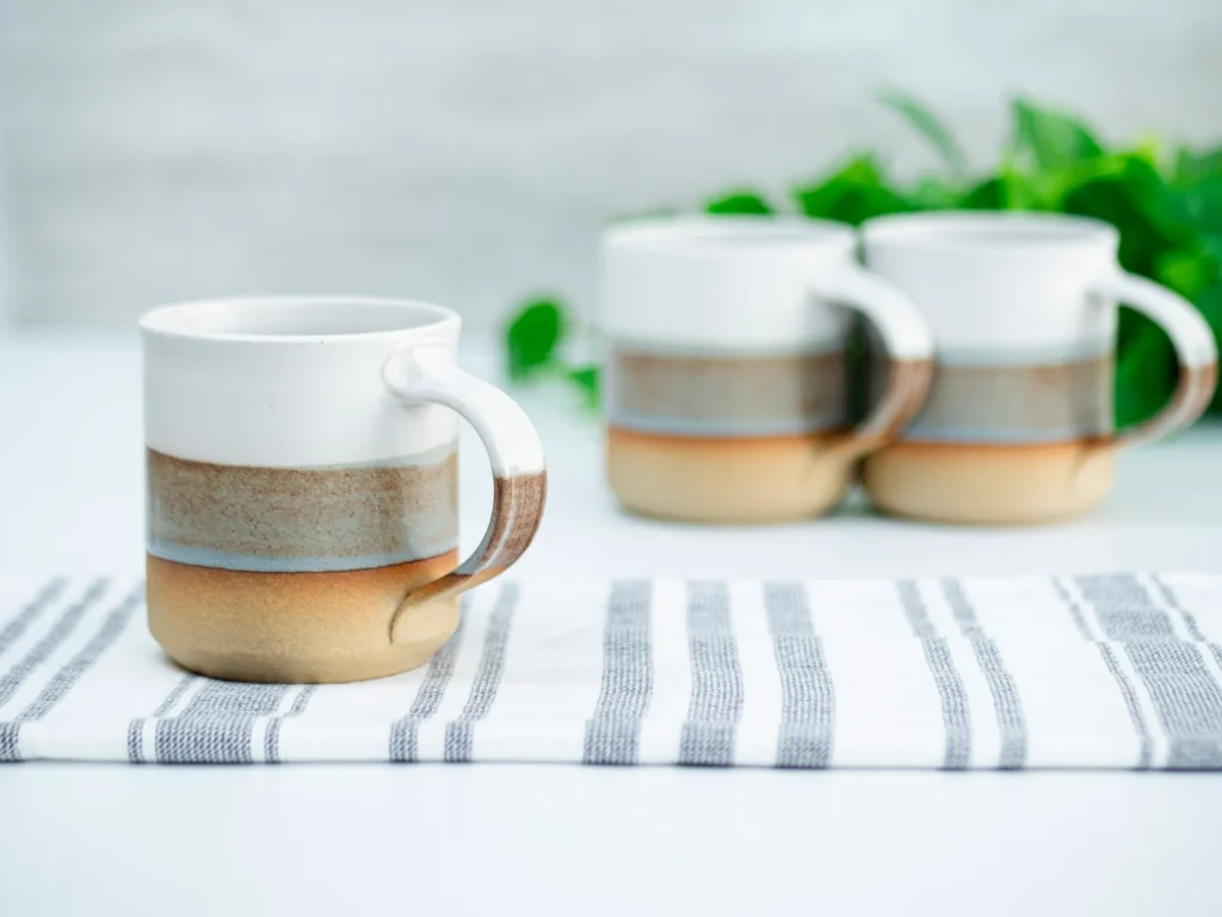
### For my lab report, what is the width of the ceramic mug at pixel (316, 485)?
About 10.0 centimetres across.

### real length of the mug rim at pixel (198, 308)?
Estimated 8.7 centimetres.

### what's the real distance the ceramic mug at pixel (316, 485) to the mug rim at pixel (198, 308)
~7.0 centimetres

### How far into the scene is the mug rim at pixel (198, 308), counting from the camera?
About 73.3 centimetres.

